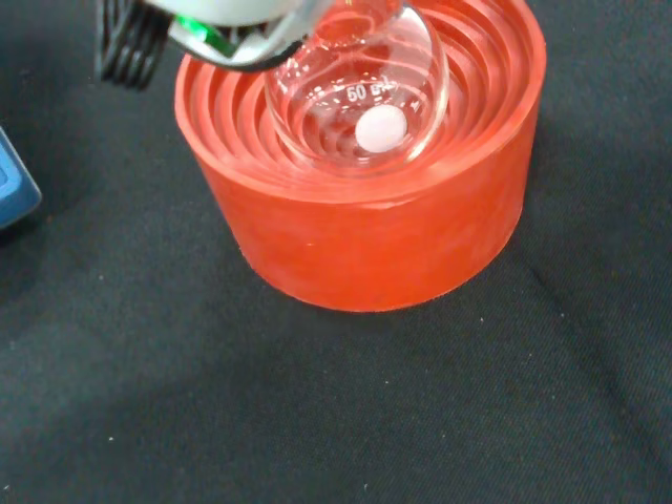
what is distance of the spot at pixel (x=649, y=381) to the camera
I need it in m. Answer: 0.159 meters
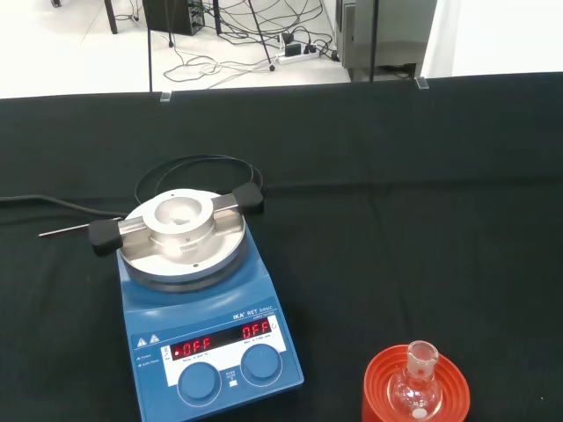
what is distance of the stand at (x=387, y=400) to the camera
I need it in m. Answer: 0.494 meters
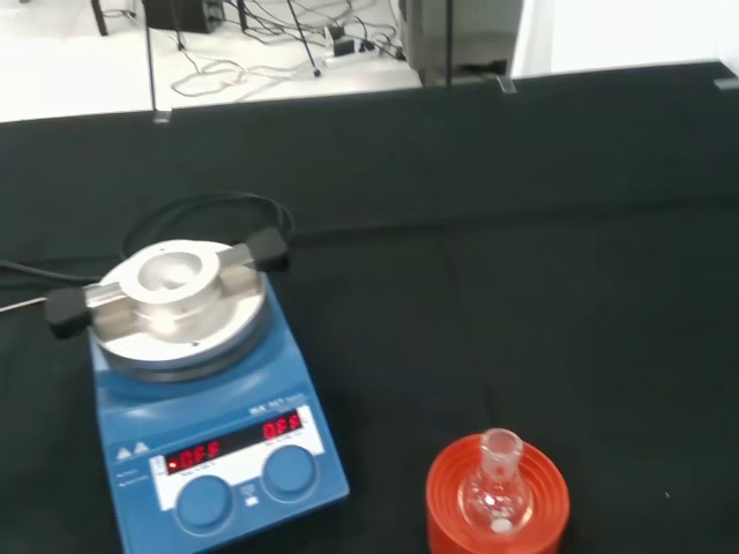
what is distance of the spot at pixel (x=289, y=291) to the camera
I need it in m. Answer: 0.715 meters
